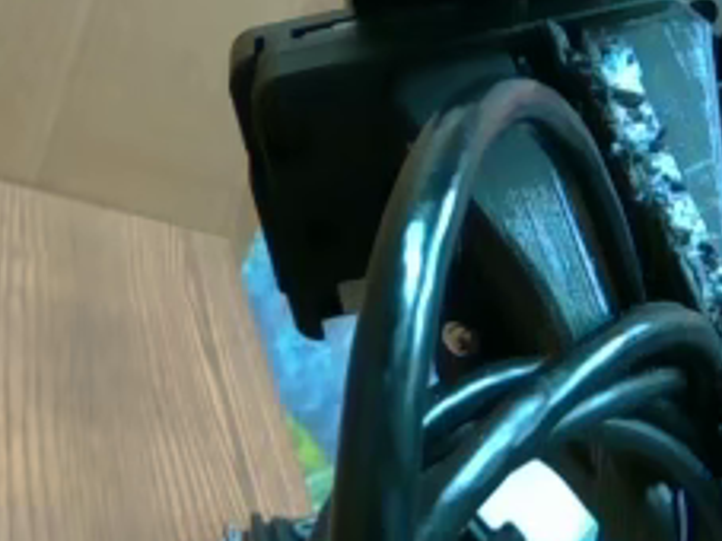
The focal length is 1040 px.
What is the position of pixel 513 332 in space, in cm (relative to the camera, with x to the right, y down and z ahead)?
(2.1, 0.8, 14.3)

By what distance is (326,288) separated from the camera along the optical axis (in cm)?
19.8

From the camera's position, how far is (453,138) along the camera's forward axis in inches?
3.46

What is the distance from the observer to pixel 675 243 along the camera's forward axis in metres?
0.137

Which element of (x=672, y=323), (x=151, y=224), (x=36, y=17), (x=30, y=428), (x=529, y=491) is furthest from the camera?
(x=151, y=224)

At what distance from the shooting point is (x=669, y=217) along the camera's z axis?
13.9cm

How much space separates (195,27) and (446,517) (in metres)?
0.824

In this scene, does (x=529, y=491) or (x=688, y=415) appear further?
(x=529, y=491)

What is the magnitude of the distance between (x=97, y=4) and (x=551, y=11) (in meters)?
0.734

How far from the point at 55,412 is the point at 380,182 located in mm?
542

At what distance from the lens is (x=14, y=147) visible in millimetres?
884

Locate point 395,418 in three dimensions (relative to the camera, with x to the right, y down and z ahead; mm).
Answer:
(2, 11, 75)

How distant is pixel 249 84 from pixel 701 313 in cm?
8.8

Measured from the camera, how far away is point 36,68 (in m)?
0.852

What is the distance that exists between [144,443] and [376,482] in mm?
629

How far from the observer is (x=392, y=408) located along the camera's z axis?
7.5 centimetres

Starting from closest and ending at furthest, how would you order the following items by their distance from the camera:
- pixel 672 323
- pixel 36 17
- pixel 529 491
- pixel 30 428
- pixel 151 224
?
1. pixel 672 323
2. pixel 529 491
3. pixel 30 428
4. pixel 36 17
5. pixel 151 224

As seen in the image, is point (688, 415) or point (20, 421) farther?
point (20, 421)

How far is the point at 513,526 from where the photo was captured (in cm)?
44.6

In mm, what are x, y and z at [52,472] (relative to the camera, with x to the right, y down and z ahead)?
(-186, 122, 620)

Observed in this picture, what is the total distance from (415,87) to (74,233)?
75.4cm

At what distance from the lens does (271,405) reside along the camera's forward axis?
77.9 cm

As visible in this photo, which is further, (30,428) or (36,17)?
(36,17)
